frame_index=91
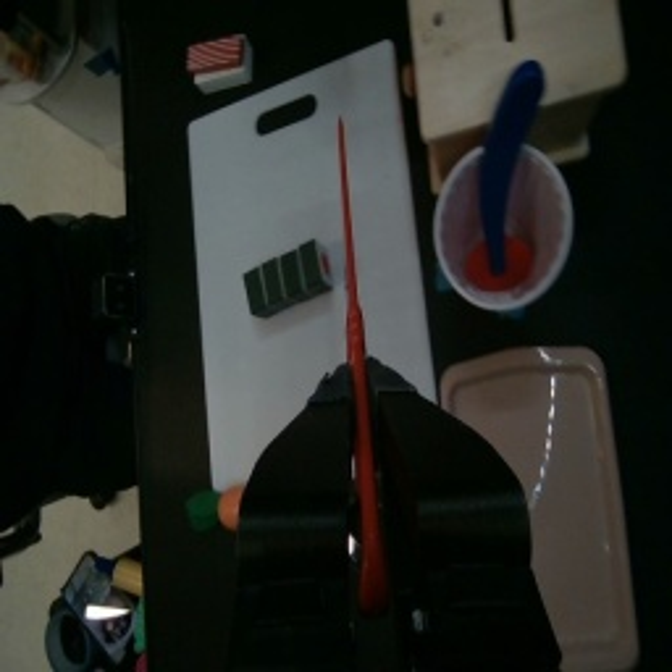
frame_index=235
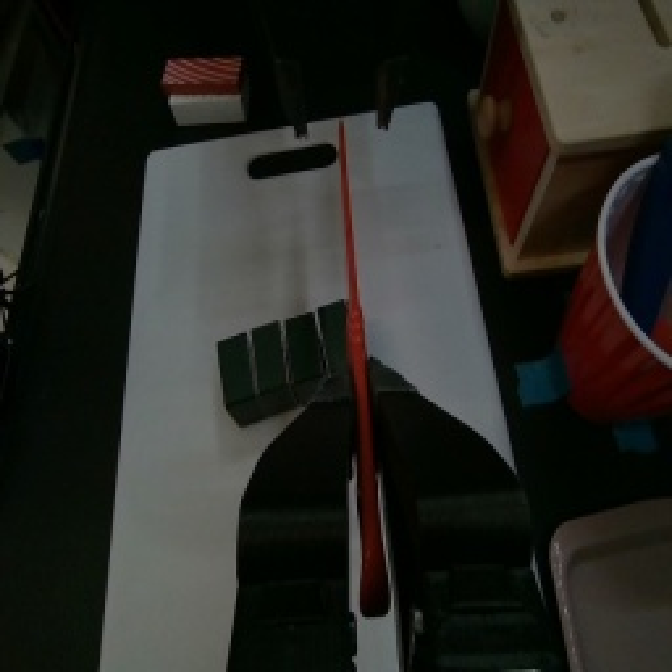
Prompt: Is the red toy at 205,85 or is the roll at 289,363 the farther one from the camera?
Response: the red toy

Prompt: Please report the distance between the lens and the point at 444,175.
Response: 14.0 in

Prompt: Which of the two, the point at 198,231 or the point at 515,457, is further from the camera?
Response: the point at 198,231

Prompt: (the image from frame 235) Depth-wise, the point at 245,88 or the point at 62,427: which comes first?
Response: the point at 62,427

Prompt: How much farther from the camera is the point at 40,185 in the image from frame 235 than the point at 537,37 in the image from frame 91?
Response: 2.3 in

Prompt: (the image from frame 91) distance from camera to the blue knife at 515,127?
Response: 11.7 in

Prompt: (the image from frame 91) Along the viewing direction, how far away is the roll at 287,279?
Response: 17.5 in

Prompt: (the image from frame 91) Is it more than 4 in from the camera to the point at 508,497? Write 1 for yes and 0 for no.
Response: 0

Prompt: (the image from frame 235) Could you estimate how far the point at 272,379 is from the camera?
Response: 10.2 in

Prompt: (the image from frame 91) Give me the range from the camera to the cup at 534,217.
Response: 14.0 in

